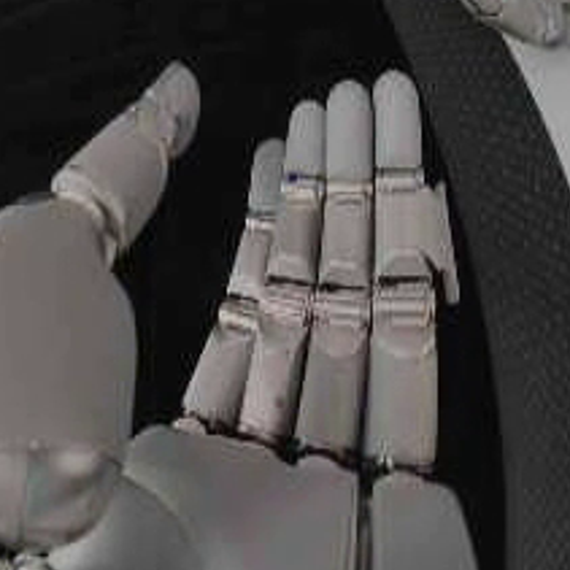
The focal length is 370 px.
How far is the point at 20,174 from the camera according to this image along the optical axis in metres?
0.658

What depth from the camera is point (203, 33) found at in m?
0.804

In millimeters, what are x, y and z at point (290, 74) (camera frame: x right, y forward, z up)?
(27, 768, 366)

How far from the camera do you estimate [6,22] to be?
2.656ft

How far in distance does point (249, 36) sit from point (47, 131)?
526 mm

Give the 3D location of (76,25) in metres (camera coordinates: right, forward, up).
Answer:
(-0.555, 0.806, 0.588)

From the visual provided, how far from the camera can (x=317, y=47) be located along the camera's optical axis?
78.9cm

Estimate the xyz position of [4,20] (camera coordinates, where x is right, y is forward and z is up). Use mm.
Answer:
(-873, 813, 691)

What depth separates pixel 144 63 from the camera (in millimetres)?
767

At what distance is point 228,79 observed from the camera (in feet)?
2.500

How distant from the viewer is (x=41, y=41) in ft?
2.573

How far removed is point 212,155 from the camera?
0.696m

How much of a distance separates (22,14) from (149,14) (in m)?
0.477

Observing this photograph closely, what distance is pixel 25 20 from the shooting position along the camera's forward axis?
813 mm
